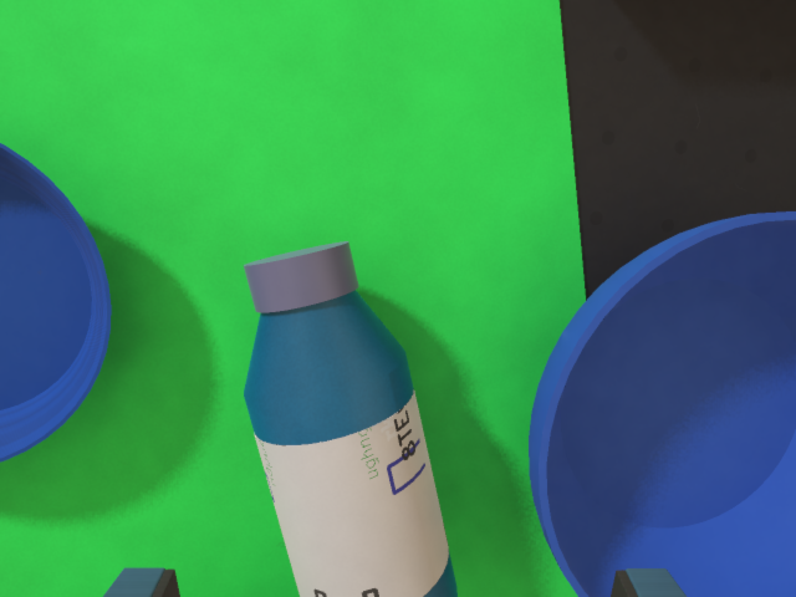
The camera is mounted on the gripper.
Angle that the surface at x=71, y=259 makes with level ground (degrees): 0
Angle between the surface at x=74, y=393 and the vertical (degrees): 35
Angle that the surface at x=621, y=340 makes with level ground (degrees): 0
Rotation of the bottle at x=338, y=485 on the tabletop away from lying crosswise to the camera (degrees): 78
